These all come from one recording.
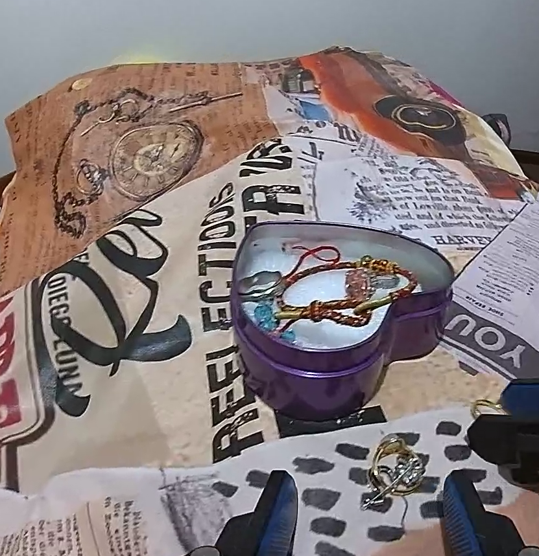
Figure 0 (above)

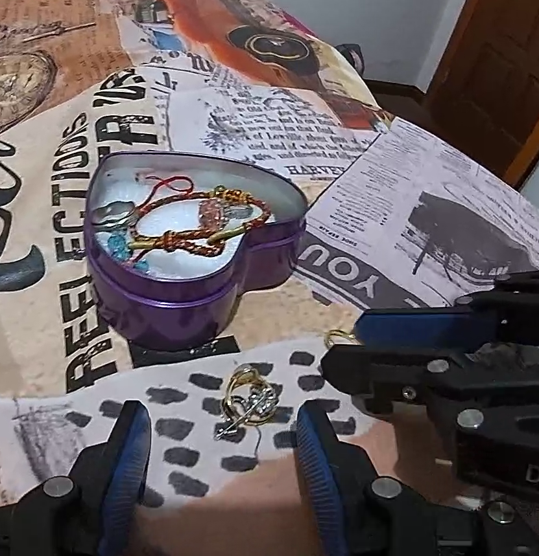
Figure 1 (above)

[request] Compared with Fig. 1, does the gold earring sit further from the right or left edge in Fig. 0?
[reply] Left
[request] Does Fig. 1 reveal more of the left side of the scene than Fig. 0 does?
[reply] No
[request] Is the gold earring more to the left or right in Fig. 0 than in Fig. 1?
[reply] Right
